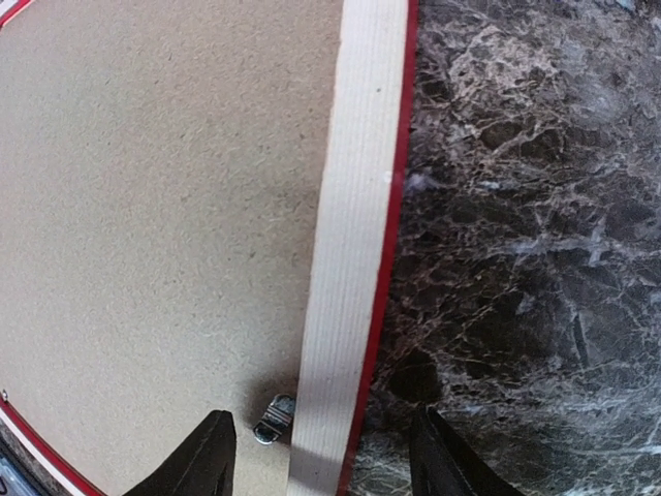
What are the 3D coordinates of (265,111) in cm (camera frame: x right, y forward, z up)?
(-1.6, 9.7, 4.0)

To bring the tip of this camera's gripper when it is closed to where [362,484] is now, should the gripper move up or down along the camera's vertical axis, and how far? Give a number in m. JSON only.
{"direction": "down", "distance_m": 0.029}

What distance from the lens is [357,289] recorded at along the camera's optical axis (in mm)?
88

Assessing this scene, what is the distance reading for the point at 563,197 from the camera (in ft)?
0.251

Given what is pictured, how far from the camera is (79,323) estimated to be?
135 mm

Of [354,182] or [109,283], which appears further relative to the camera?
[109,283]

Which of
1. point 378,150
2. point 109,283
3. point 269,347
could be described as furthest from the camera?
point 109,283

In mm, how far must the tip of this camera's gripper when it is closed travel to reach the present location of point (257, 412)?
27

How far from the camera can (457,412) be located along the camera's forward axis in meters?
0.091

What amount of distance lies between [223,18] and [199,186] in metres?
0.059

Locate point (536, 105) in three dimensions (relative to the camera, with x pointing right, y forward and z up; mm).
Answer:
(57, 76, 37)

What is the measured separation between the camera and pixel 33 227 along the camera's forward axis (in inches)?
5.61

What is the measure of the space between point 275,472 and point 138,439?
0.072 meters

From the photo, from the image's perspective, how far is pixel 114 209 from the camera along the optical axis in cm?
12.0

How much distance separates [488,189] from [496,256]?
0.017 m

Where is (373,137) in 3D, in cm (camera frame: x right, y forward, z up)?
(1.3, 8.3, 2.7)

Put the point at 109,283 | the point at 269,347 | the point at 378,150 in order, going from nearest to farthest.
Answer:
the point at 378,150 → the point at 269,347 → the point at 109,283

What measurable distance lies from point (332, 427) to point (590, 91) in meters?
0.119

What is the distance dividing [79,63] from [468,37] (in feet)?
0.537

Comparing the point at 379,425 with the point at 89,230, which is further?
the point at 89,230

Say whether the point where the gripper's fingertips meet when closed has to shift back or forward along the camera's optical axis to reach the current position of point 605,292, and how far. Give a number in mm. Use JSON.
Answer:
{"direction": "back", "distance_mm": 20}

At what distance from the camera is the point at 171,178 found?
110 mm

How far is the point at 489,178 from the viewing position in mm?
83

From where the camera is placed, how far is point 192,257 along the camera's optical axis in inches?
4.33

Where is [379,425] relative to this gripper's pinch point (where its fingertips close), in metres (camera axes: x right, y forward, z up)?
(0.018, 0.006, -0.003)

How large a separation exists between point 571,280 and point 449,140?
0.164 ft

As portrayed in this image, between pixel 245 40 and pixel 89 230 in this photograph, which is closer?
pixel 245 40
